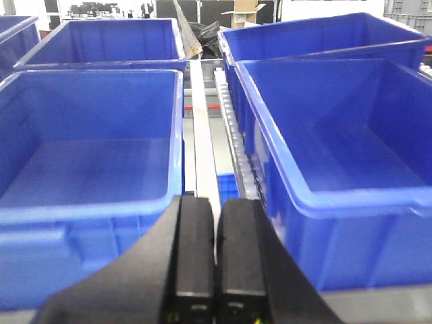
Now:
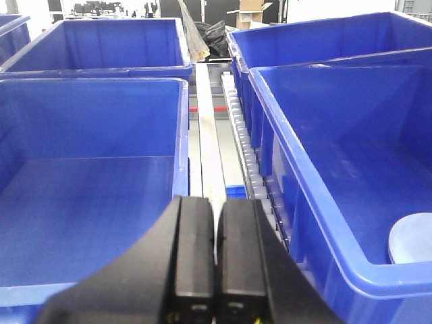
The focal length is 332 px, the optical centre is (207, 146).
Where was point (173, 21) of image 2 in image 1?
[170, 21]
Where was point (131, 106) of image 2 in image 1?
[133, 94]
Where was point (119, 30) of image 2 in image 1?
[120, 29]
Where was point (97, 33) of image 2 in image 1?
[100, 31]
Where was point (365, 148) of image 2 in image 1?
[338, 132]
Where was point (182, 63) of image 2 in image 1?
[177, 57]
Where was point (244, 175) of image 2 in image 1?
[232, 155]
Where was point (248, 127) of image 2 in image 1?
[236, 115]
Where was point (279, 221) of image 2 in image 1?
[260, 189]
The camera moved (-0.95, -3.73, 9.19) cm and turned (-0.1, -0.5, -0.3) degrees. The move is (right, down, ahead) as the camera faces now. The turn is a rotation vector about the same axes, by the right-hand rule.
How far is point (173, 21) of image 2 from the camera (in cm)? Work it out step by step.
In image 1: (170, 21)
Lens distortion: small
With the camera's turn undone = (170, 21) rotated by (0.1, 0.5, 0.3) degrees = (174, 20)
Disparity in x = 174 - 173 = 1 px, too small to triangulate
Depth: about 95.5 cm
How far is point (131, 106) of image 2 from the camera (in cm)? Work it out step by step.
In image 1: (133, 94)
Lens distortion: small
With the camera's turn undone = (133, 94) rotated by (0.1, 0.5, 0.3) degrees = (136, 93)
Disparity in y = 93 - 106 = -13 px
Pixels from centre = 93 - 146 = -53 px
Depth = (focal length * move down - pixels from centre * move ahead) / disparity = (332 * (-3.73) - (-53) * 9.19) / (-13) = (-1238.36 - (-487.07)) / (-13) = -751.29 / (-13) = 57.8 cm
